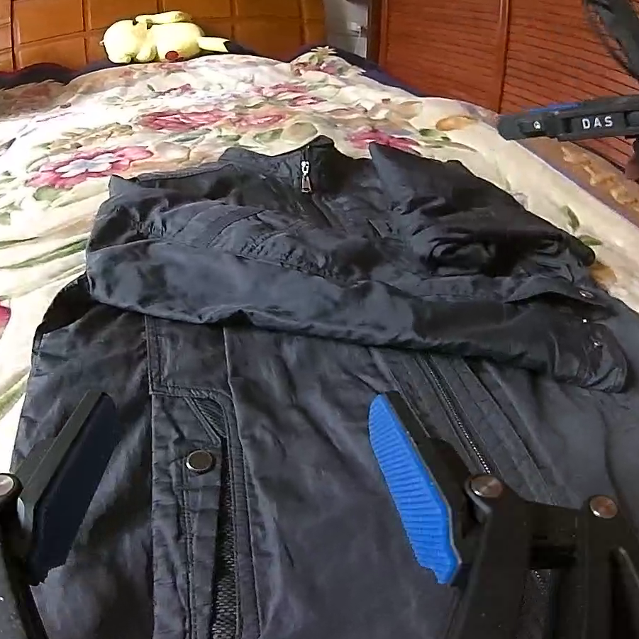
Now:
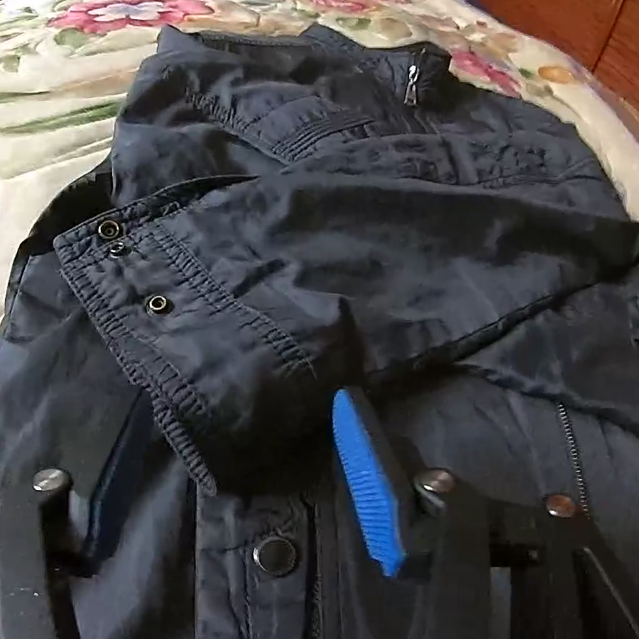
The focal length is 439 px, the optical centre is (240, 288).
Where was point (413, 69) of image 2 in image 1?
[304, 163]
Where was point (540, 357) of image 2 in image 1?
[392, 328]
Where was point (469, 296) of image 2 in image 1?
[331, 304]
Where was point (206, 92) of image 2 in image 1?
[145, 220]
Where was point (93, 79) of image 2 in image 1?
[68, 223]
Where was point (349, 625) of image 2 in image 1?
[252, 498]
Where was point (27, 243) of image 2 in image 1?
[40, 327]
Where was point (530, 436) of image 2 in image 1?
[395, 381]
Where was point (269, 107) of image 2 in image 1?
[187, 219]
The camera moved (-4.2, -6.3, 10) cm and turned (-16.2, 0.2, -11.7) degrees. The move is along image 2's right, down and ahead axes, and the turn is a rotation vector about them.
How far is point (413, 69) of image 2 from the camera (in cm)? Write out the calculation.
In image 1: (304, 163)
Lens distortion: too large to triangulate
Depth by eye ≈ 34.8 cm
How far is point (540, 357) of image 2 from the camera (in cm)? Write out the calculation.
In image 1: (392, 328)
Lens distortion: too large to triangulate
Depth by eye ≈ 16.6 cm
